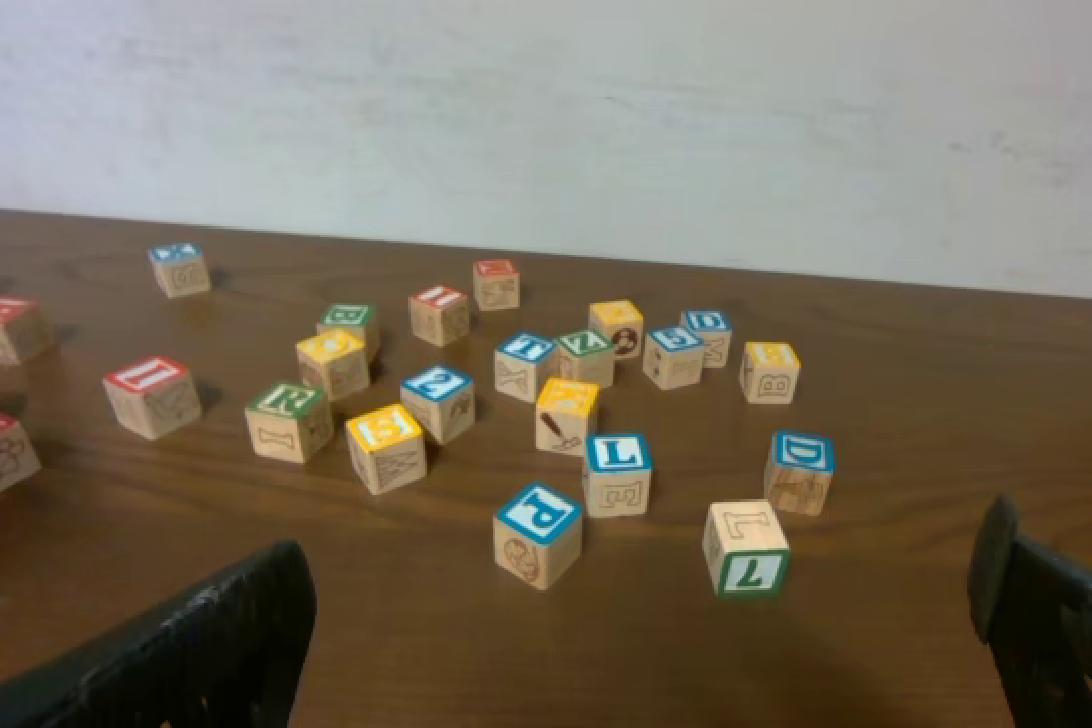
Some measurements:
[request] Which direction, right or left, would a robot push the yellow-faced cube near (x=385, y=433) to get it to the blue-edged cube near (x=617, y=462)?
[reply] right
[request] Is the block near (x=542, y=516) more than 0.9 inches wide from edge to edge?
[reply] yes
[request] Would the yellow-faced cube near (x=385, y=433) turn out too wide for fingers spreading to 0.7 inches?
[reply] yes
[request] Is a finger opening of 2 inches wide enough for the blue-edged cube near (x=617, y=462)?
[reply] yes
